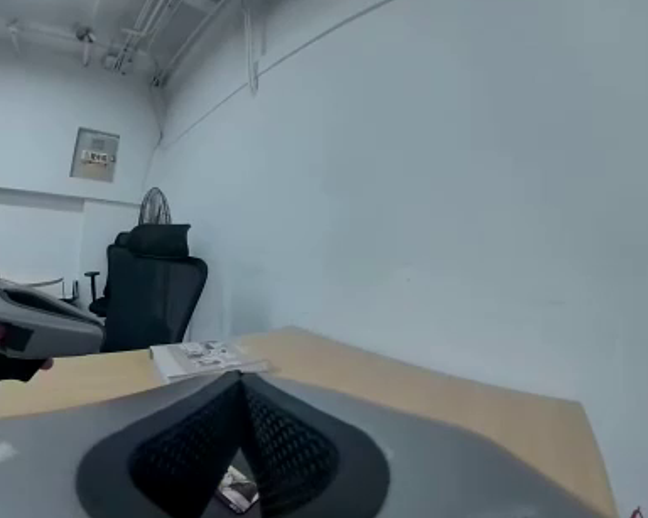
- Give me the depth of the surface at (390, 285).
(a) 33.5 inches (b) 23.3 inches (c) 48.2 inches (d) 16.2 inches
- (a)
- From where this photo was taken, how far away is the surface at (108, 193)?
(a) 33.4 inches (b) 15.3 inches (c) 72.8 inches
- (c)
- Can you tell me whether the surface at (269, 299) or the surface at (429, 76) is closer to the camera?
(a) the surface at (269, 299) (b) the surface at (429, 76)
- (b)
